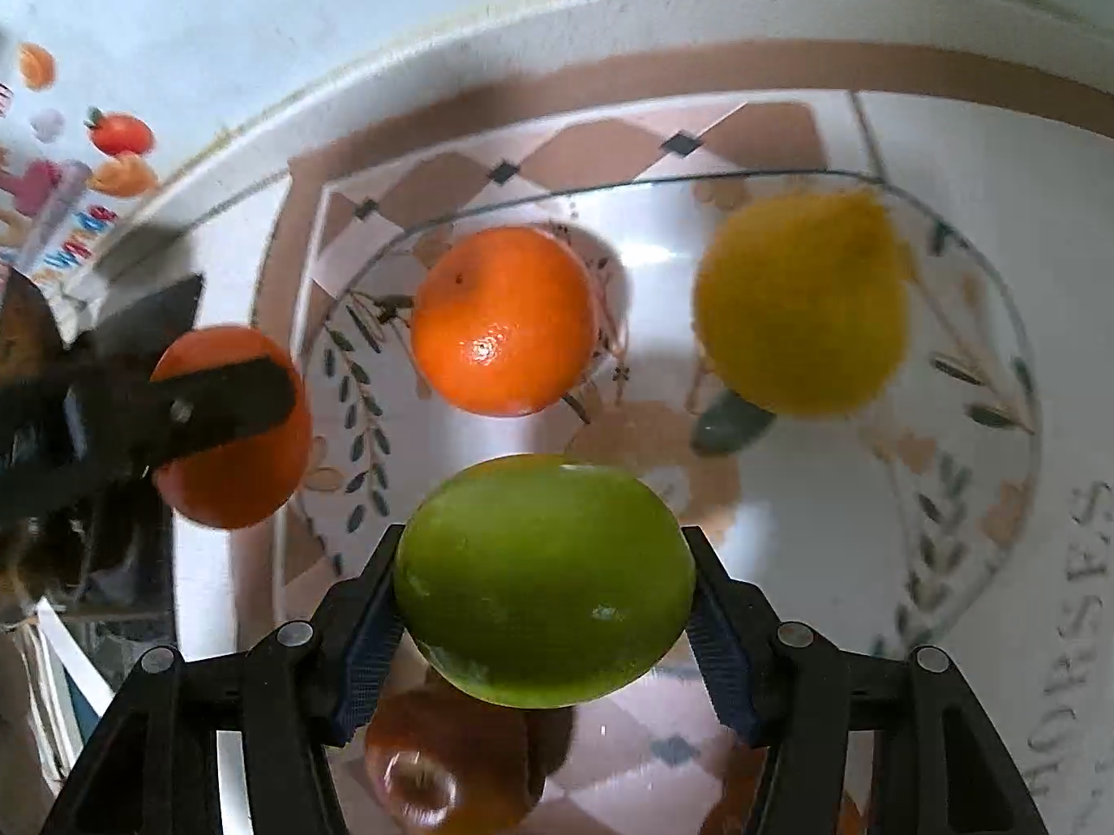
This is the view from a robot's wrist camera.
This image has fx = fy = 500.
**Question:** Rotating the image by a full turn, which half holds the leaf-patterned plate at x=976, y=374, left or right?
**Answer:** right

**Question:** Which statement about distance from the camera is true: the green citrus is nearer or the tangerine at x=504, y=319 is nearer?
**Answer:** the green citrus is nearer

